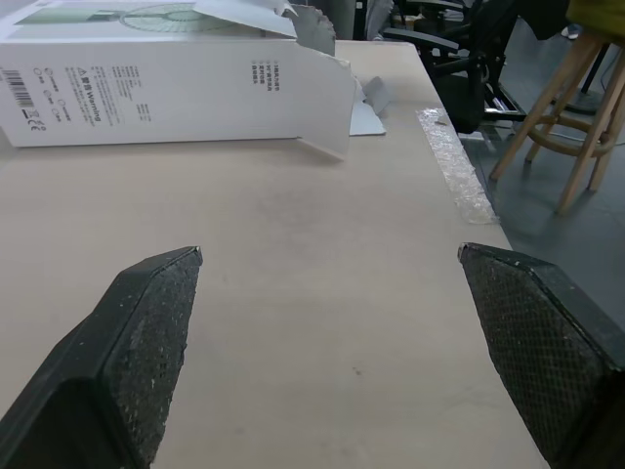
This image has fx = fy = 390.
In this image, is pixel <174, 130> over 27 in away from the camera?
No.

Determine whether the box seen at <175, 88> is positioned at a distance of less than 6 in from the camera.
No.

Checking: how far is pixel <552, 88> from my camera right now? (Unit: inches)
59

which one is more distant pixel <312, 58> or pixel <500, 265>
pixel <312, 58>

